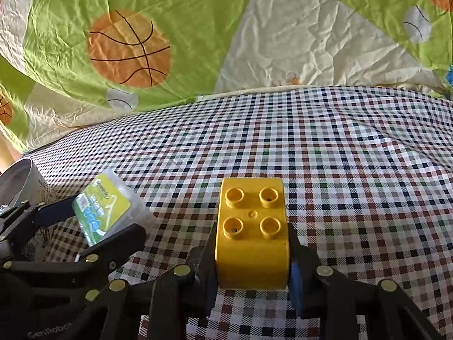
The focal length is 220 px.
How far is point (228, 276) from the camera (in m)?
0.087
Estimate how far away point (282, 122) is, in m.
0.271
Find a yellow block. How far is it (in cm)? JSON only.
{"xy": [251, 244], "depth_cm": 8.9}
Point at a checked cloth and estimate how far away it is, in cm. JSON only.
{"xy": [397, 188], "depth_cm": 17.1}
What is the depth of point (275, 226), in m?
0.093
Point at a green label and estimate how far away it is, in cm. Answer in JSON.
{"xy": [100, 204], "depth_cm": 13.4}
